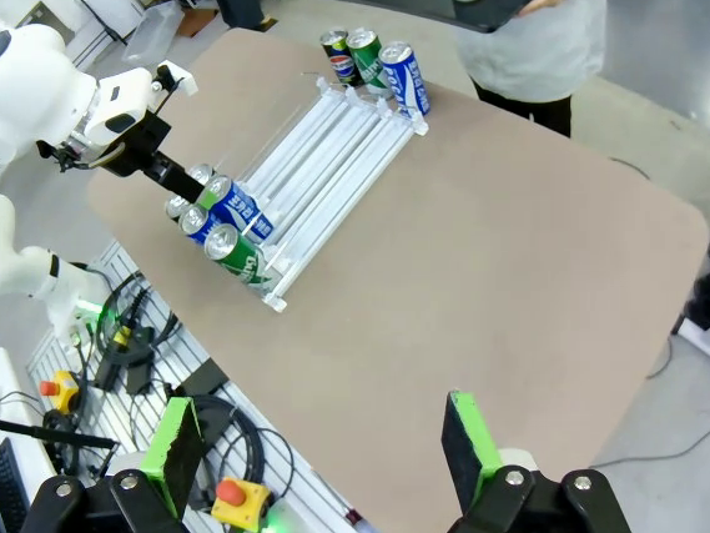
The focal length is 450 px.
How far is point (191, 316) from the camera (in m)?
0.735
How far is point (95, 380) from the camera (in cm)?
90.9
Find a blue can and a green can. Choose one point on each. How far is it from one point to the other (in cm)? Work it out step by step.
Blue can: at (398, 58), depth ~ 62.1 cm
Green can: at (362, 41), depth ~ 66.4 cm
Offset in the image plane ~ 7.0 cm
Depth offset = 66.4 - 62.1 = 4.3 cm
Total distance = sqrt(offset in the image plane**2 + depth offset**2) = sqrt(7.0**2 + 4.3**2) = 8.2 cm
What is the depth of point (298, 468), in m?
0.706
